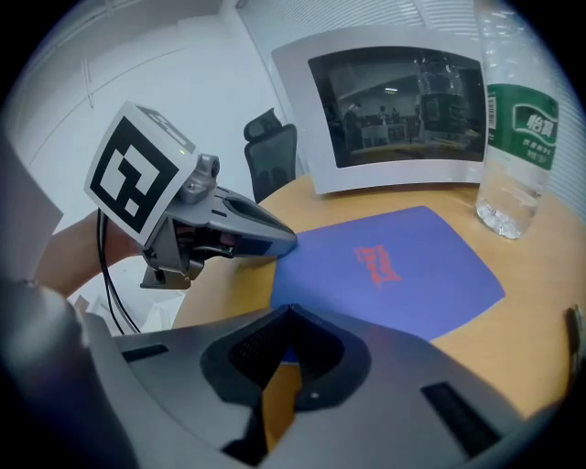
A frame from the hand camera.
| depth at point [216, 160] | 4.3 in |
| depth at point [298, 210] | 9.8 in |
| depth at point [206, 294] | 6.2 in |
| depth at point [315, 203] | 9.8 in |
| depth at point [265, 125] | 33.0 in |
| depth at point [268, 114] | 30.6 in |
